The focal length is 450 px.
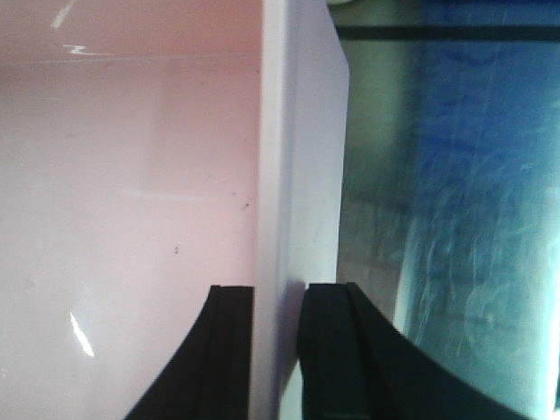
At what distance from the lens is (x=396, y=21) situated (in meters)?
0.390

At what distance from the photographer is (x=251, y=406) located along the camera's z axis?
0.245 feet

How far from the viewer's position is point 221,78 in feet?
0.640

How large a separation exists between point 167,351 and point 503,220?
23.7 centimetres

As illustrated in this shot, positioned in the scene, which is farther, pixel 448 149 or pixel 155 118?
pixel 448 149

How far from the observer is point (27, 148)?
221 mm

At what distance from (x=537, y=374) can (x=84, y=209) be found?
0.924 feet

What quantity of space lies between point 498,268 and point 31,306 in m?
0.278

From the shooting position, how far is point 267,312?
85 millimetres

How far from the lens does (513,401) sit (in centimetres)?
28.7

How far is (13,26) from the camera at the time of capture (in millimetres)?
195

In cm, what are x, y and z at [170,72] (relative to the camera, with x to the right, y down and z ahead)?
(-4.9, -6.2, 20.1)

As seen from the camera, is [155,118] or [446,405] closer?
[446,405]

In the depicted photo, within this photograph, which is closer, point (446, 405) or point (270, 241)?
point (446, 405)

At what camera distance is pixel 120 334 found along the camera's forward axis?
8.08 inches

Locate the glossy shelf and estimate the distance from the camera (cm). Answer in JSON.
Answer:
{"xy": [446, 268], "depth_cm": 31.2}

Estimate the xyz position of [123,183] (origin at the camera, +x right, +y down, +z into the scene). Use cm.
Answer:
(-7.1, -1.2, 20.6)

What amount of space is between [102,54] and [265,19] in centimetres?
14.6
